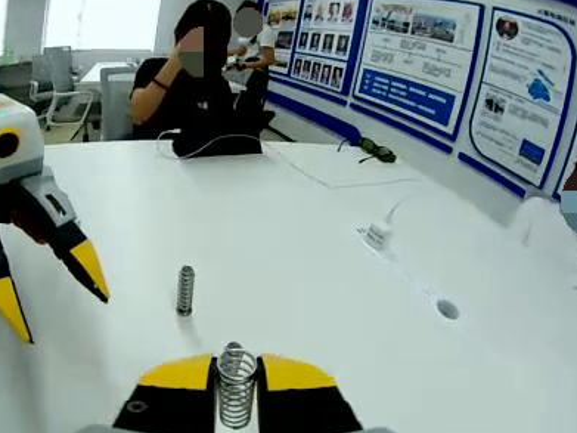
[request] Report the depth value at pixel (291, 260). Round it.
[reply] 42 cm
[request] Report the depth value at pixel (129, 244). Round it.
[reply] 36 cm
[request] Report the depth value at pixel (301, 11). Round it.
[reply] 323 cm
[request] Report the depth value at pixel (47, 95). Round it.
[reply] 253 cm
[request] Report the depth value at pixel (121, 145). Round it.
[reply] 66 cm
